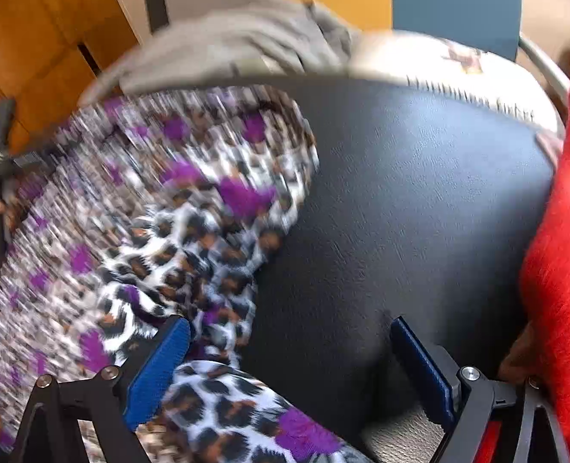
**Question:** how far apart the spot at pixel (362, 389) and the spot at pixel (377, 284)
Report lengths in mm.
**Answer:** 59 mm

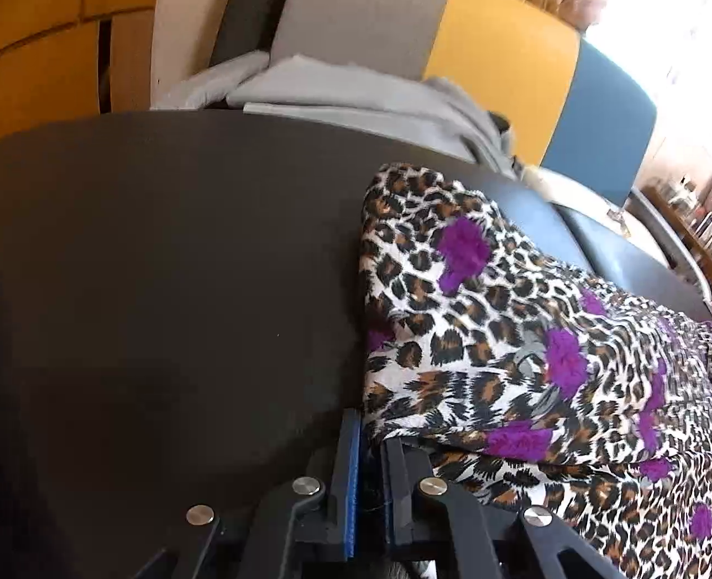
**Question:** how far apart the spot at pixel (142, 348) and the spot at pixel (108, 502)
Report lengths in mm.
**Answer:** 68 mm

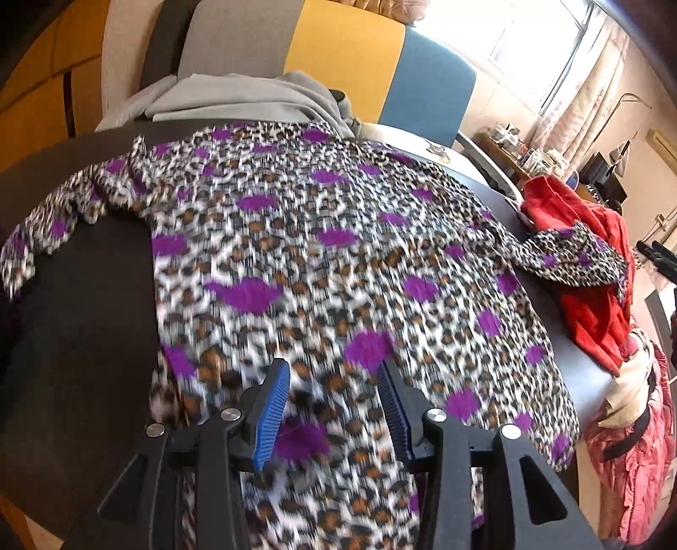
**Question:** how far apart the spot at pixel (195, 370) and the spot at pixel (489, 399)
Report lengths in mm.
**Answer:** 222 mm

